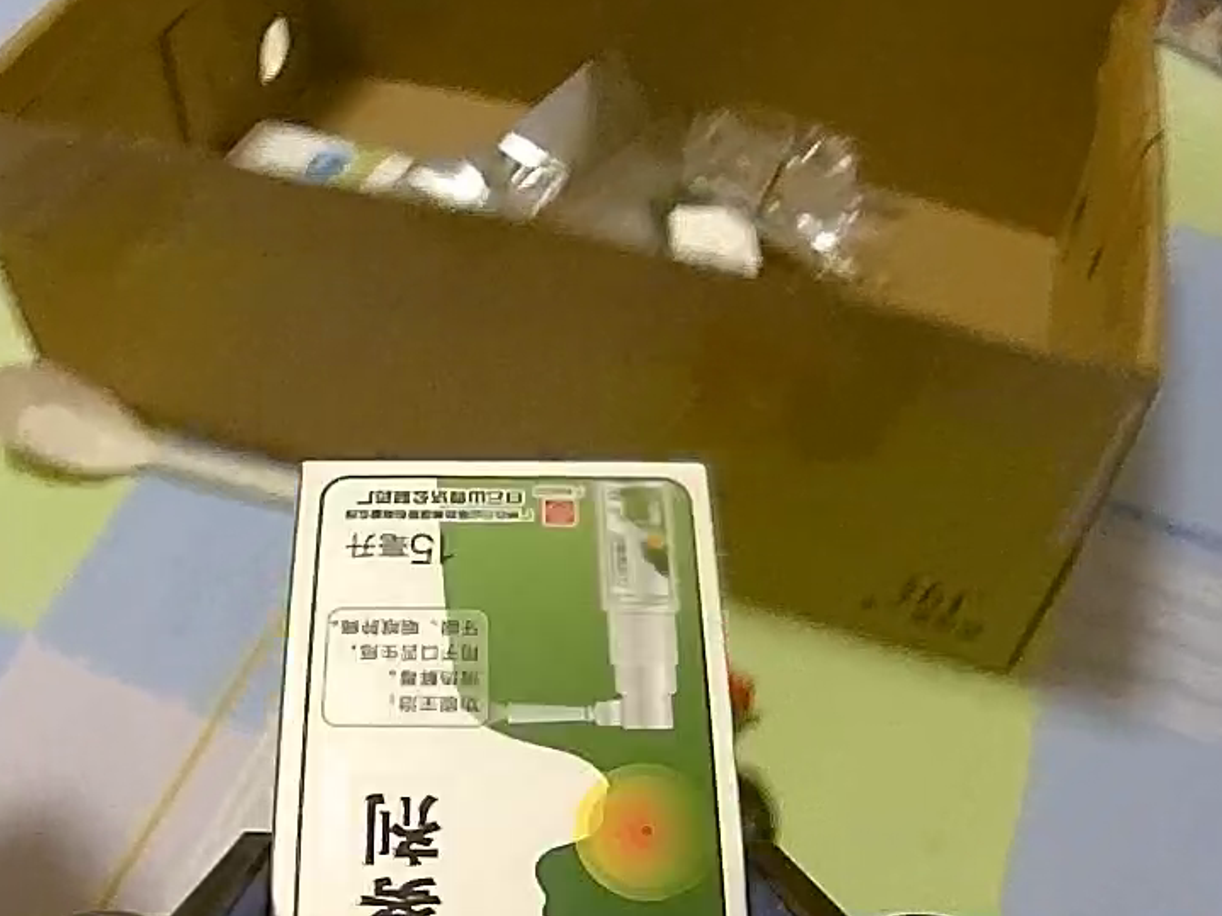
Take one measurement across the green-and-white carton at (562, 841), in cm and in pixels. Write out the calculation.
Physical size ≈ 4.7 cm
Edges: (277, 841), (740, 841)
Size in the image = 740 - 277 = 463 px
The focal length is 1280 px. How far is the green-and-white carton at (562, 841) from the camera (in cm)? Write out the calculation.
Depth = focal length * physical size / size in the image = 1280 * 4.7 / 463 = 13.0 cm
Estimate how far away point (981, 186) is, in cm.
46.0
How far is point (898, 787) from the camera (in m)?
0.341
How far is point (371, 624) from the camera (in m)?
0.139
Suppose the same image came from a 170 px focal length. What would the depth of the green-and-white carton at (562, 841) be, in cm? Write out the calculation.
Depth = focal length * physical size / size in the image = 170 * 4.7 / 463 = 1.7 cm
